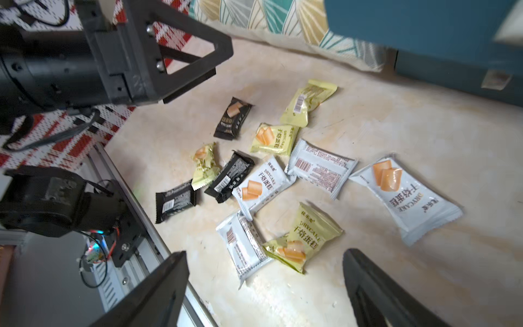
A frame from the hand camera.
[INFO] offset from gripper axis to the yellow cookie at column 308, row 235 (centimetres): 4.8 right / 6.7 down
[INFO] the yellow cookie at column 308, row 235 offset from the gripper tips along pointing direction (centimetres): 8.1
